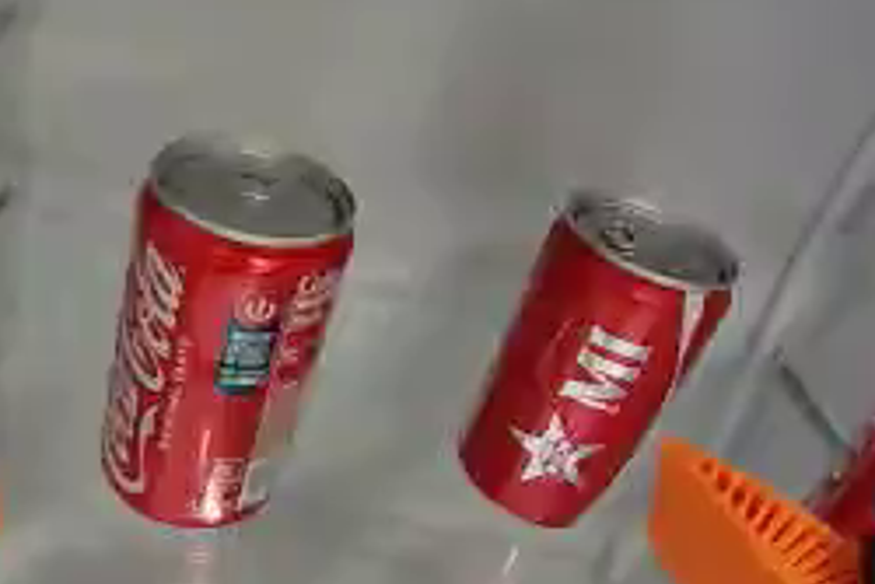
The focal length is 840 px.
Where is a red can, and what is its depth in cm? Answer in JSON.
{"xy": [628, 295], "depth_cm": 23.8}
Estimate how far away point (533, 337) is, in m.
0.261
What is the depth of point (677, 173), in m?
0.376
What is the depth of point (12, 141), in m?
0.357
